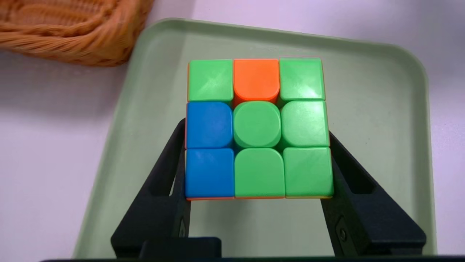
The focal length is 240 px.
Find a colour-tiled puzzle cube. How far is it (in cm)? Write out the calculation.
Position in the image: (257, 127)
Opposite edges: (186, 129), (327, 127)
Apparent size = √((327 − 186)² + (129 − 127)²) = 141 px
Physical size ≈ 6.1 cm
Depth = focal length × physical size ÷ apparent size = 240 × 6.1 ÷ 141 = 10.4 cm
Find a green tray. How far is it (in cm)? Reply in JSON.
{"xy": [381, 108], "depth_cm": 21.3}
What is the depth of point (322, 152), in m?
0.10
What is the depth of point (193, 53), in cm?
23.4
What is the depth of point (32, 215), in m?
0.20
